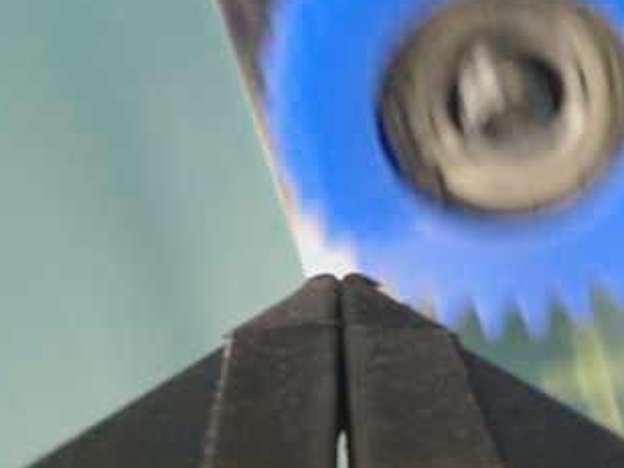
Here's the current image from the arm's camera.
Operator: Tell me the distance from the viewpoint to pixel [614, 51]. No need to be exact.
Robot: Around 7 inches
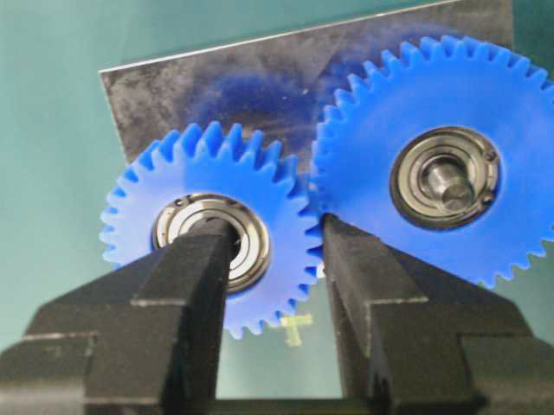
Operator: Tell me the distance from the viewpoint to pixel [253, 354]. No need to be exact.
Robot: Around 11 inches
